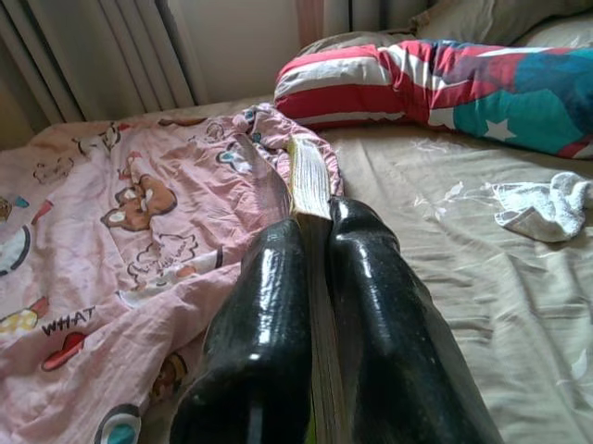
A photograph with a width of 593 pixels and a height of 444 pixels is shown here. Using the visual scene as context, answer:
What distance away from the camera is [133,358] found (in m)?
0.44

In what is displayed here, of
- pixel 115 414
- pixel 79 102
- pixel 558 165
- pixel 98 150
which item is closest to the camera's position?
pixel 115 414

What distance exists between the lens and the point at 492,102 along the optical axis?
78.5cm

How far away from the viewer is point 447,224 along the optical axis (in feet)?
2.22

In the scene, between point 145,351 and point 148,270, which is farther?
point 148,270

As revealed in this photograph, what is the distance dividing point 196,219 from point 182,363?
13.40 inches

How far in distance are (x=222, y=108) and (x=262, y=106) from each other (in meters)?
0.33

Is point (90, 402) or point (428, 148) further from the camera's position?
point (428, 148)

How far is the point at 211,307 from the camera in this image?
1.703 ft

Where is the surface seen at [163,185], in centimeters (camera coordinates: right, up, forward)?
(-31.2, 8.4, 88.2)

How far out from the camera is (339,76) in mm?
961

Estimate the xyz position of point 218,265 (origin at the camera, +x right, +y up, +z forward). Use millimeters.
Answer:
(-125, -74, 611)

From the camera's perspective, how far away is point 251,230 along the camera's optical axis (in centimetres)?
70.9

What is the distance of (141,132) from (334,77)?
0.64m

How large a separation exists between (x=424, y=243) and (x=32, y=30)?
140.3cm

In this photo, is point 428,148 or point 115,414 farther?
point 428,148

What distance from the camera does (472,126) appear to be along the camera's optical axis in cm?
84.6

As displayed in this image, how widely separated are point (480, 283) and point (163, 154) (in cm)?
85.5

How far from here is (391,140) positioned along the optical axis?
0.94m

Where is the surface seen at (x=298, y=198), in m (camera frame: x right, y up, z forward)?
(0.001, 0.006, 0.098)

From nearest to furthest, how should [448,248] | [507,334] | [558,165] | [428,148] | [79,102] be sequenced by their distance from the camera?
1. [507,334]
2. [448,248]
3. [558,165]
4. [428,148]
5. [79,102]

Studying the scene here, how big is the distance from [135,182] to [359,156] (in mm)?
563

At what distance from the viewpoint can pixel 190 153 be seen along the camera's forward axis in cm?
101.2
